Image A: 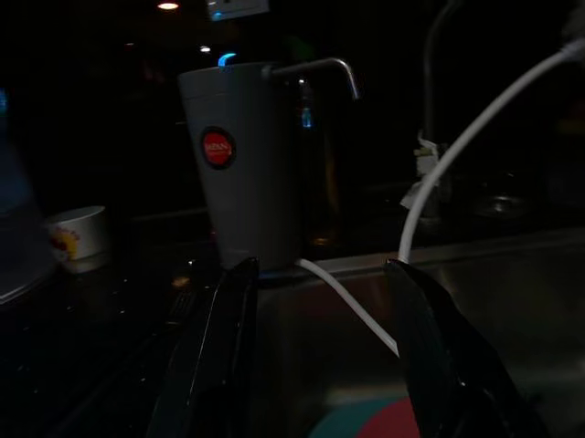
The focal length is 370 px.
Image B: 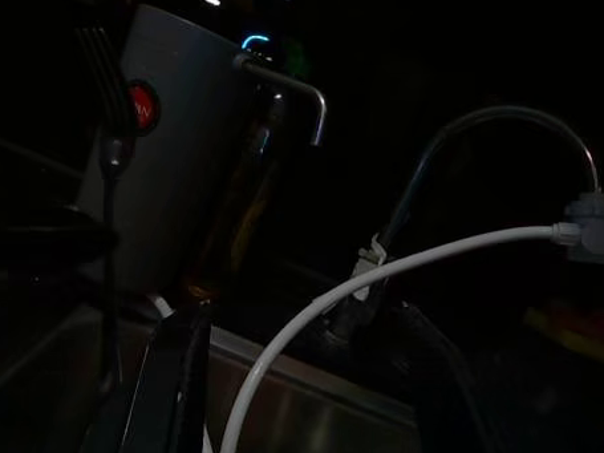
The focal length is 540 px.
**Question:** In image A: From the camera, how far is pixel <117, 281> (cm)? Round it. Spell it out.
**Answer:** Forty-nine centimetres.

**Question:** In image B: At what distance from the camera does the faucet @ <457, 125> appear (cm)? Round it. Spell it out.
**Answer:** Fifty-four centimetres.

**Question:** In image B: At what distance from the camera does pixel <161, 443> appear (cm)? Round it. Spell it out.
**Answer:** Seven centimetres.

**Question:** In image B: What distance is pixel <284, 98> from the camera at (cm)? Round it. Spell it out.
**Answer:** Fifty-three centimetres.

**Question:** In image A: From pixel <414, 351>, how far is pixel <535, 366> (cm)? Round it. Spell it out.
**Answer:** Fifty-five centimetres.

